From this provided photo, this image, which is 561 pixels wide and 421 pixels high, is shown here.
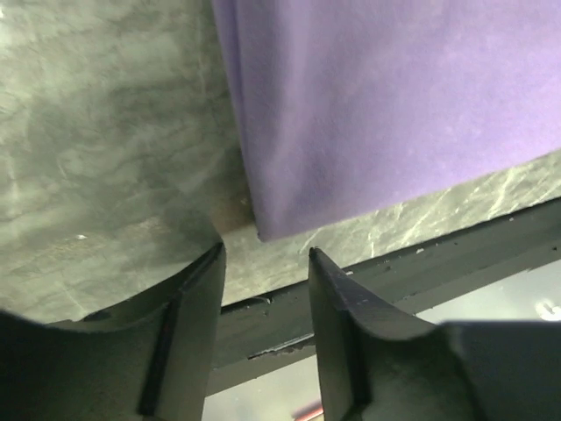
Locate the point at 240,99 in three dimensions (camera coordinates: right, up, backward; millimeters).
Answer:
(-11, 33, -101)

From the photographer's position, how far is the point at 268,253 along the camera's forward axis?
6.53 inches

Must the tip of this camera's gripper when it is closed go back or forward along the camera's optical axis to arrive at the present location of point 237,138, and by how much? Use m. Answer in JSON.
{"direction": "back", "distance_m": 0.039}

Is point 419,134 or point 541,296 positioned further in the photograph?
point 541,296

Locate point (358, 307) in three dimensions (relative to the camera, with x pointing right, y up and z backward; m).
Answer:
(0.019, -0.023, -0.082)

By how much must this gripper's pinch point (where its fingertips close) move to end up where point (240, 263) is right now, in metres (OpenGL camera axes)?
(-0.012, -0.006, -0.014)

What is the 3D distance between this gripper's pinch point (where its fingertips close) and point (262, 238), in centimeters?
0.7

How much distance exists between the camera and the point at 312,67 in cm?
10.1

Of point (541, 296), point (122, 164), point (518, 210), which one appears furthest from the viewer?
point (541, 296)

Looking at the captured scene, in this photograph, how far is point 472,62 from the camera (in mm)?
122

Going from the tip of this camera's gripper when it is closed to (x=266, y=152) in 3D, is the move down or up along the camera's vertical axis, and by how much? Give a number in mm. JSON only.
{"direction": "up", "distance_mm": 38}

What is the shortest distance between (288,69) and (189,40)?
2.9cm

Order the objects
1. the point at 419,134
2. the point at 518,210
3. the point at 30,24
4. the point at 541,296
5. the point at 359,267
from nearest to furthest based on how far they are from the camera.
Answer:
1. the point at 30,24
2. the point at 419,134
3. the point at 359,267
4. the point at 518,210
5. the point at 541,296

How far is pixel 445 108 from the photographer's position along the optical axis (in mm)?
133

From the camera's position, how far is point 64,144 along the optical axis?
9.2cm

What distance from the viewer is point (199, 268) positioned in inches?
4.43

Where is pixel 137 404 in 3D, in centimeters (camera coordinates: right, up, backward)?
(-2.8, -3.7, -6.6)

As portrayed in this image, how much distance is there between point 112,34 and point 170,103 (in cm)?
2.1

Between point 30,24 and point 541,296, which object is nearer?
point 30,24

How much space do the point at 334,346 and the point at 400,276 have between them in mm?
181

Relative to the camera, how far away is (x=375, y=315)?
0.251ft

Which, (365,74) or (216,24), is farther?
(365,74)

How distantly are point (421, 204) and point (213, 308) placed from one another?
0.407 ft

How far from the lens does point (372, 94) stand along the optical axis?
11.6 centimetres

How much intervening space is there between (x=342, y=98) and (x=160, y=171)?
0.06m

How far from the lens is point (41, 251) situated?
11.5 cm

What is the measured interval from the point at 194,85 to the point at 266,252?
9.1 cm
